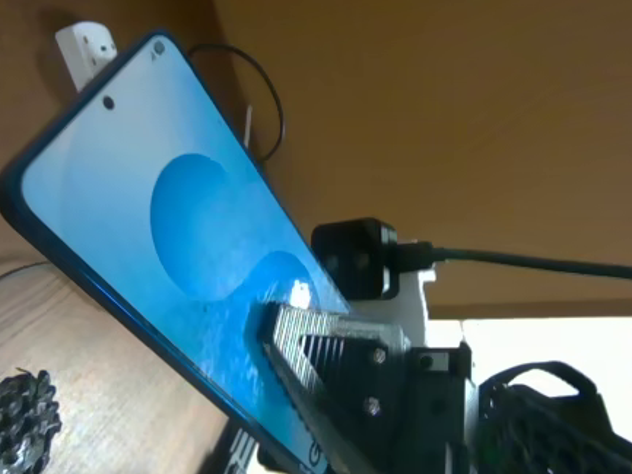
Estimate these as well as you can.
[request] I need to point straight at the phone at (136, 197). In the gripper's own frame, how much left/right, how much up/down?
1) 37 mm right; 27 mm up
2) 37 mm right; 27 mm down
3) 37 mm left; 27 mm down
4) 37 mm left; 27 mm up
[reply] 4)
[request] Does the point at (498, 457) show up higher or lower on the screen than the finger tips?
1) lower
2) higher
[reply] 1)
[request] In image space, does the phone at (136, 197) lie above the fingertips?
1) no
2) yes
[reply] 2)
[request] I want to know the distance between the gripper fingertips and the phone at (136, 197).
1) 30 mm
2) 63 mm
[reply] 2)
